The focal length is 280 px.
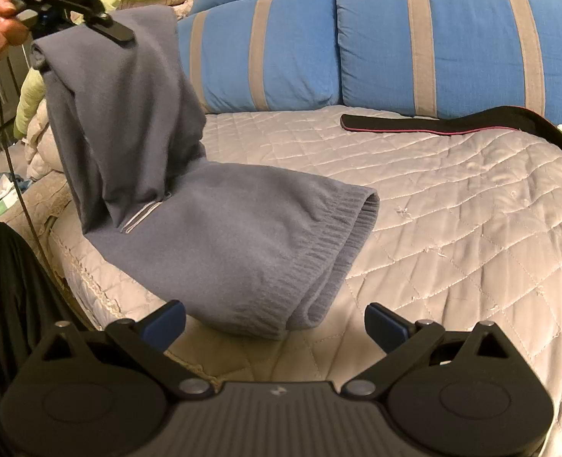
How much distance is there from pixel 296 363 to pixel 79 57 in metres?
0.297

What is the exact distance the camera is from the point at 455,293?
0.184 metres

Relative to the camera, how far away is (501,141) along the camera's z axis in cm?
32.1

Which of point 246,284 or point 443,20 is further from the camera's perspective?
point 443,20

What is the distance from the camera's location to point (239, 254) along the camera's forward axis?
22.9 centimetres

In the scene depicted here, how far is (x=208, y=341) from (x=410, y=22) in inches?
23.66

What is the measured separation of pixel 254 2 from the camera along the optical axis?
0.566m

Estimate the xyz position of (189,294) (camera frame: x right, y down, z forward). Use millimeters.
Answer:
(-74, 53, 218)

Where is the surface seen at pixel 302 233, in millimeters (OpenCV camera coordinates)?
(18, 4, 238)

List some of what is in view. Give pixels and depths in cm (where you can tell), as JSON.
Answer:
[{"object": "quilted bed", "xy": [450, 214], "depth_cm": 25.5}, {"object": "black strap", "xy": [431, 124], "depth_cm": 42.0}, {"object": "grey-blue knitted garment", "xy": [240, 237]}]

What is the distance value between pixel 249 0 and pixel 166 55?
0.556m

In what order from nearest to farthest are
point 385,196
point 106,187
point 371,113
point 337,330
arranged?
point 337,330, point 106,187, point 385,196, point 371,113

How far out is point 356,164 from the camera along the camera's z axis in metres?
0.383

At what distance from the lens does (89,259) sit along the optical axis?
35.0cm

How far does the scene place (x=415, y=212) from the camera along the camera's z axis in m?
0.272

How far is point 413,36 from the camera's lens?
1.318ft

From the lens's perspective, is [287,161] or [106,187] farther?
[287,161]

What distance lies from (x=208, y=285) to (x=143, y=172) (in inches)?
5.72
